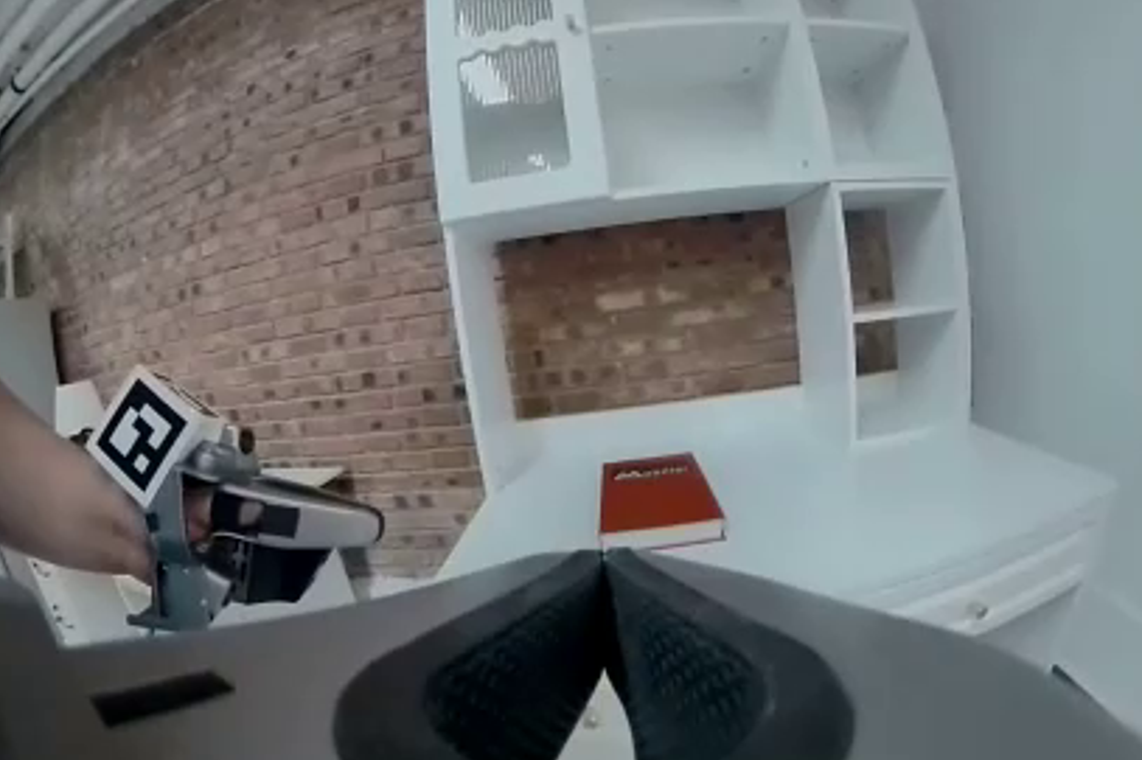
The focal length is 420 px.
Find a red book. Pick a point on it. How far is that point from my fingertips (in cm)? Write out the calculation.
Where the fingertips would meet: at (579, 552), depth ≈ 10.7 cm
Red book: at (660, 503), depth ≈ 61.0 cm
Forward = object depth - fingertip depth = 61.0 - 10.7 = 50.3 cm
Right of the fingertips ≈ 8.9 cm
Down from the fingertips ≈ 17.2 cm
Total distance = sqrt(forward^2 + right^2 + down^2) = sqrt(50.3^2 + 8.9^2 + 17.2^2) = 53.9 cm
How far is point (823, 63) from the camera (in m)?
0.79
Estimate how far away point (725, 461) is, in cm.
79.5
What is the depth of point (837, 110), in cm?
87.8
